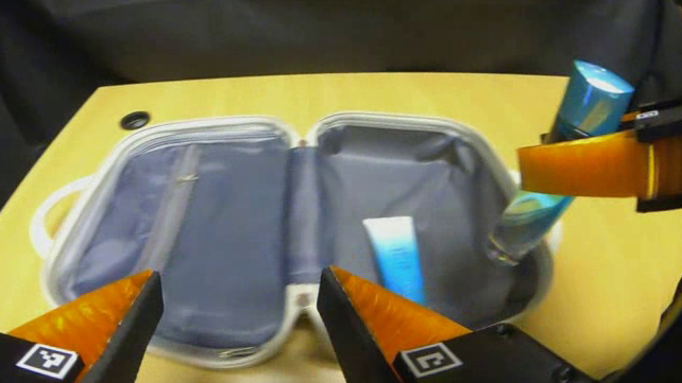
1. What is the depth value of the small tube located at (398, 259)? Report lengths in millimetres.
313 millimetres or so.
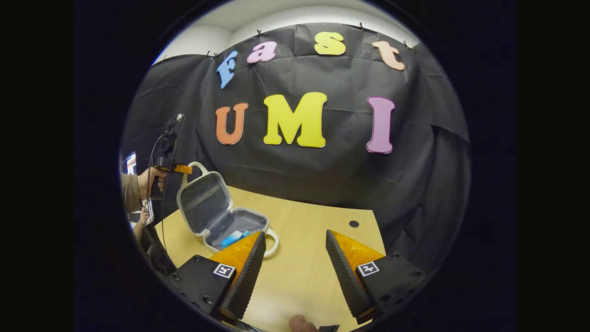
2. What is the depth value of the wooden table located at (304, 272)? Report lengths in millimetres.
430 millimetres or so.
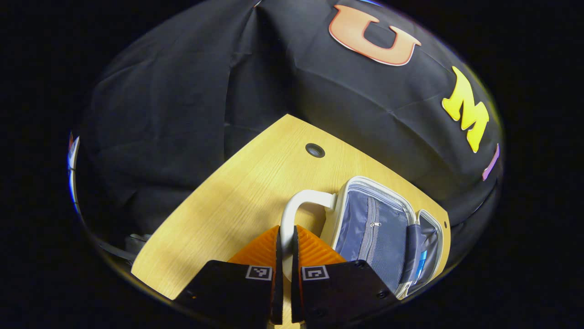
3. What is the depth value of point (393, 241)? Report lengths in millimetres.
170 millimetres or so.
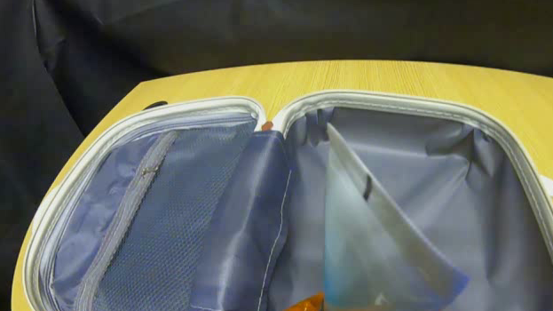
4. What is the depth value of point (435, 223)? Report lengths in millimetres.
190 millimetres or so.
